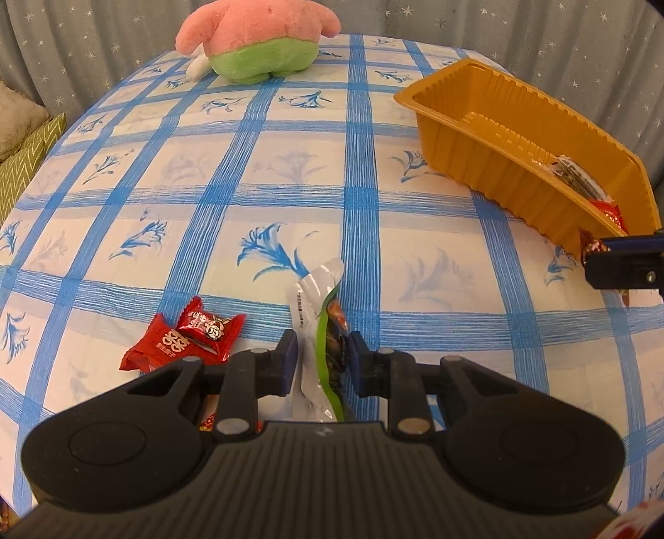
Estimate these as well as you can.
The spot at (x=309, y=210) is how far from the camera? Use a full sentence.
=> From where the picture was taken, the spot at (x=309, y=210) is about 24 centimetres away.
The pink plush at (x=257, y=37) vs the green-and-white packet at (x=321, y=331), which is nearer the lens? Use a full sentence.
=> Of the two, the pink plush at (x=257, y=37) and the green-and-white packet at (x=321, y=331), the one nearest the camera is the green-and-white packet.
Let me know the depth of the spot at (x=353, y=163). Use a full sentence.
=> The camera sees the spot at (x=353, y=163) at a depth of 27 centimetres.
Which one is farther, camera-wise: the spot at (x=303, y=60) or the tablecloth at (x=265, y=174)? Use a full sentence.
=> Checking the spot at (x=303, y=60) against the tablecloth at (x=265, y=174), the farther from the camera turns out to be the spot at (x=303, y=60).
